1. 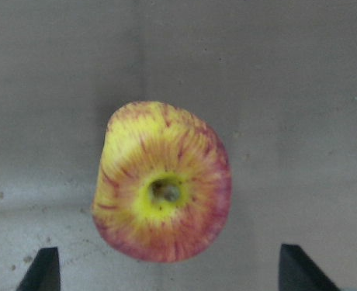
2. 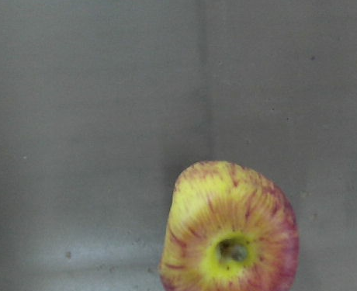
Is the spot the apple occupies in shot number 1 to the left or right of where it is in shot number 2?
left
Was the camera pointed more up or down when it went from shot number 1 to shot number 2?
up
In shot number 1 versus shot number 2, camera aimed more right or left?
right
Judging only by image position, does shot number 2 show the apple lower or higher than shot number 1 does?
lower
